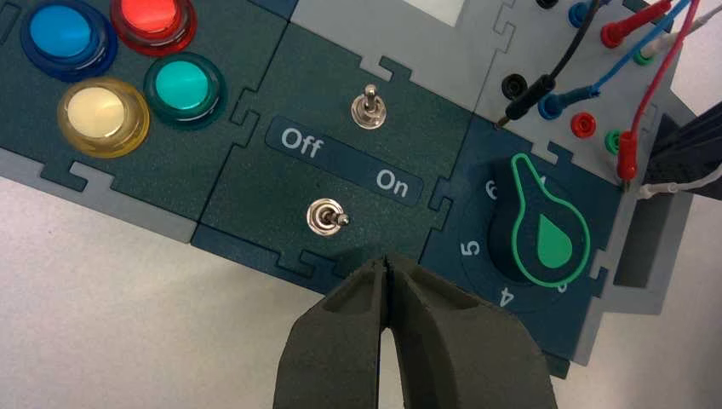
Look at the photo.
Which of the two, point (621, 287) or the bottom switch, is further from the camera? Tell me briefly.
Answer:
Point (621, 287) lies farther out.
Check whether the camera can see a green knob. Yes or no?
Answer:
yes
So how far is point (329, 96) from point (189, 42)? (Unit: cm) Tell me briefly.
Answer:
Somewhere around 6.5 centimeters.
Is point (301, 48) out past 8 centimeters from the camera? Yes or no?
Answer:
yes
